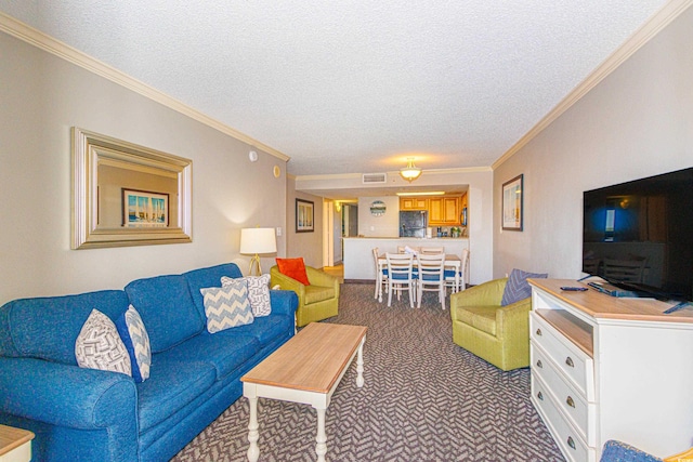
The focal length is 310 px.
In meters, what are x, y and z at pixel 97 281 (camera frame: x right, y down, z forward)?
(-1.74, 0.36, 2.16)

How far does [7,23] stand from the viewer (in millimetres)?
1646

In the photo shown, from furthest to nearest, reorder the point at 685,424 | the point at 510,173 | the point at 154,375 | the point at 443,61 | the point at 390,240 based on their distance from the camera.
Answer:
1. the point at 390,240
2. the point at 510,173
3. the point at 443,61
4. the point at 154,375
5. the point at 685,424

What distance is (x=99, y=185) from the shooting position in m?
2.14

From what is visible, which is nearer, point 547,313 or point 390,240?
point 547,313

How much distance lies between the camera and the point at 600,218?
1941mm

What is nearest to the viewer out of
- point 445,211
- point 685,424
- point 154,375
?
point 685,424

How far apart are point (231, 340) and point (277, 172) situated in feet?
9.66

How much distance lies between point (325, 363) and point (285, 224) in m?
3.28

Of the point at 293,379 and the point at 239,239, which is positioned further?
the point at 239,239

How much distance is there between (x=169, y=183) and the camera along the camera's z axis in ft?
8.96

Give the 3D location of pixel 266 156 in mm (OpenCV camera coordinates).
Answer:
(-1132, -1062, 4387)

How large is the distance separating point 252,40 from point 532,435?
2.93 metres

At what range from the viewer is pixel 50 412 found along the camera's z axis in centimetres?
128

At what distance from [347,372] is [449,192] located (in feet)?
18.3

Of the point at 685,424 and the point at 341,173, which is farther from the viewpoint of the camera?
the point at 341,173

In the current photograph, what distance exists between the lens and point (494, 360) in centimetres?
271

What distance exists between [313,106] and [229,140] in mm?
1258

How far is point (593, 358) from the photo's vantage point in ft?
4.61

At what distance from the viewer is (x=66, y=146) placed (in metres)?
1.96

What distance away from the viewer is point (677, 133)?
1.54 meters

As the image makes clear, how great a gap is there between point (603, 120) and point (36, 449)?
3.72m

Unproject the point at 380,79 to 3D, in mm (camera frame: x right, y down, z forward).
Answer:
(258, -1147, 2334)
